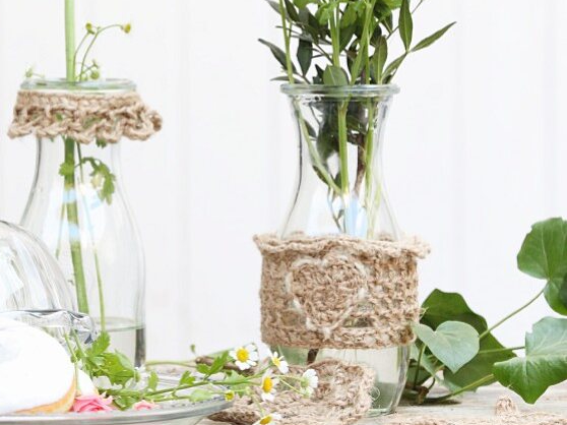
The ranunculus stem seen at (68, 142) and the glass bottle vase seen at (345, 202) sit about 0.21 m from each other.
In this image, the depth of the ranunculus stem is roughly 1.48 m.
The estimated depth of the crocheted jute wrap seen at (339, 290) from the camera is 1.39 m.
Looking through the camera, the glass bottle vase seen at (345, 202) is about 1.42 m away.
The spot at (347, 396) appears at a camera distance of 1.35 m.
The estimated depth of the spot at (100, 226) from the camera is 1.48 m.
